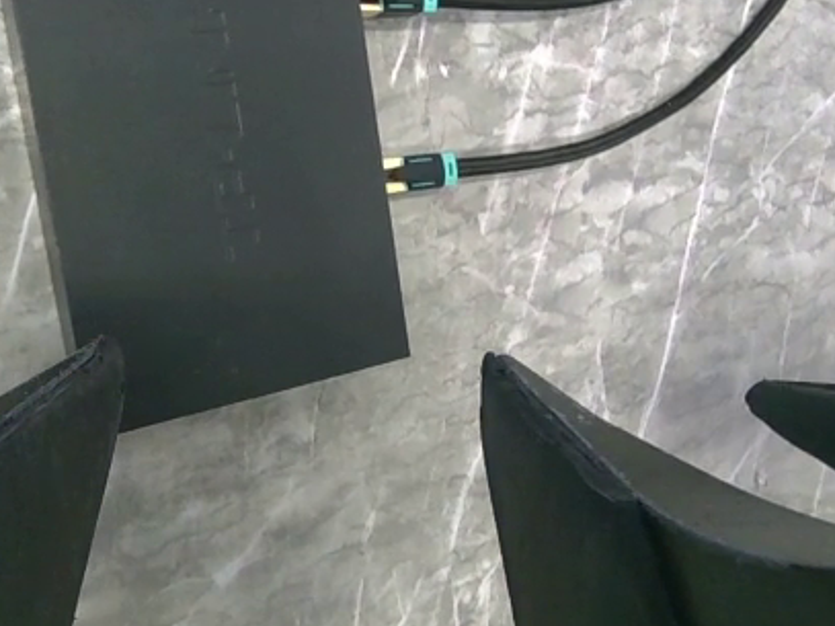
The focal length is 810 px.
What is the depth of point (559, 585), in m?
0.099
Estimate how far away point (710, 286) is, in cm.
35.0
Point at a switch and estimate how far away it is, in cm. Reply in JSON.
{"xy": [191, 124], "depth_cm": 21.7}
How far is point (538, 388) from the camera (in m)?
0.122
